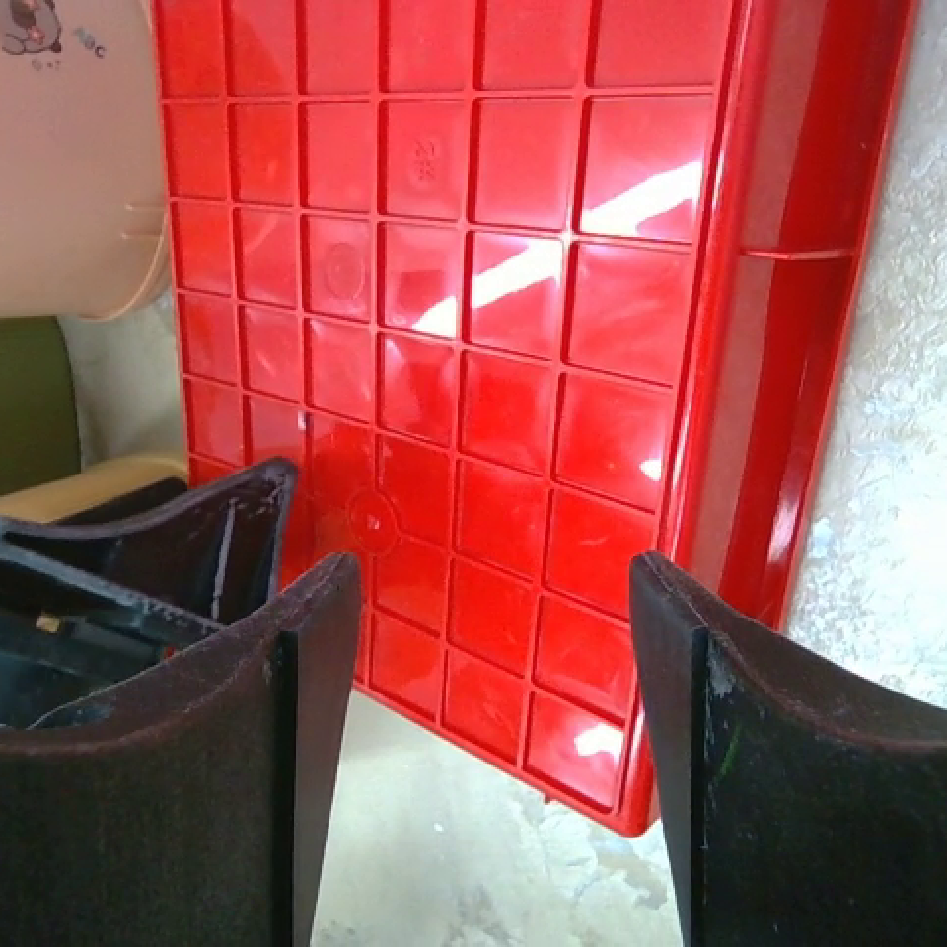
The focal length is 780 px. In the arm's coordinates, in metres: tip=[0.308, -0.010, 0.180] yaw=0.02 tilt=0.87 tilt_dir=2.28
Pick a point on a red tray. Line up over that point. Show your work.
Red tray: pixel (519, 255)
Where the gripper would land: (698, 467)
Gap right in the image ≈ -0.060 m
Gap up in the image ≈ 0.059 m
Image right, in the arm's axes = (cos(yaw), sin(yaw)) = (cos(0.02), sin(0.02)) = (1.000, 0.020)
Image up, in the arm's axes = (-sin(yaw), cos(yaw)) = (-0.020, 1.000)
Move = gap right · image right + gap up · image up = -0.060 · (1.000, 0.020) + 0.059 · (-0.020, 1.000) = (-0.061, 0.058) m
Goal = tip + move = (0.308, -0.010) + (-0.061, 0.058) = (0.247, 0.048) m
Length of the move = √((-0.061)² + 0.058²) = 0.084 m
Lined up already (within 0.02 m)? 0.084 ≥ 0.02, so no
